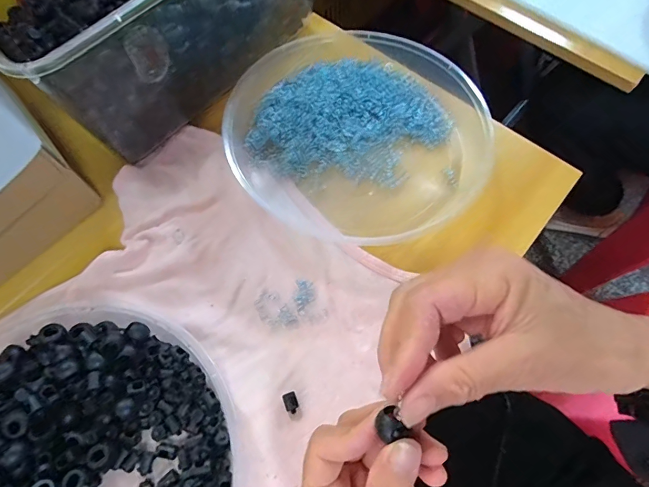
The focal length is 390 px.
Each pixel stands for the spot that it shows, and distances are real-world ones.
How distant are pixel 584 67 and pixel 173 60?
49.2cm

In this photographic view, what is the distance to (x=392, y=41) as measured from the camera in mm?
398

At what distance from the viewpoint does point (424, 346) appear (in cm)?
17.4

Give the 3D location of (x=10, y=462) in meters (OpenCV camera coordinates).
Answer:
(-0.195, 0.136, 0.245)

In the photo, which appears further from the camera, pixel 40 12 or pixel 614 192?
pixel 614 192

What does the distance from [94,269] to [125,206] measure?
6.1 centimetres

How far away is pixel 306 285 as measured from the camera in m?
0.325

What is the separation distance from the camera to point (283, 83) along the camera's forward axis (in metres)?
0.394

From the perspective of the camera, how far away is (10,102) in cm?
27.4

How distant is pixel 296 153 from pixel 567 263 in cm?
81.3

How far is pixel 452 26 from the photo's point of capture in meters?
0.825

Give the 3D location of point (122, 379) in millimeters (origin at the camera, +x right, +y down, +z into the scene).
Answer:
(-146, 98, 285)

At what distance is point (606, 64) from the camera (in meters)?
0.483

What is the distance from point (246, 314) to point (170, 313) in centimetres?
6.2

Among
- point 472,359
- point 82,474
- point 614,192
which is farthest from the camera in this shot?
point 614,192

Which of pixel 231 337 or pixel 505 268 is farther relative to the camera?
pixel 231 337

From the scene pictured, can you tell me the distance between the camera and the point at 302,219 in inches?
13.73

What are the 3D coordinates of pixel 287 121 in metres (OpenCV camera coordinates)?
(-0.035, -0.116, 0.373)

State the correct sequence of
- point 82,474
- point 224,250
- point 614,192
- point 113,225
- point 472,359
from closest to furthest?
point 472,359, point 82,474, point 224,250, point 113,225, point 614,192

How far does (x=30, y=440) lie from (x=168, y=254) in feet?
0.511

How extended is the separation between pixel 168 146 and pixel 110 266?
0.127m

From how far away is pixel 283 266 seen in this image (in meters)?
0.333
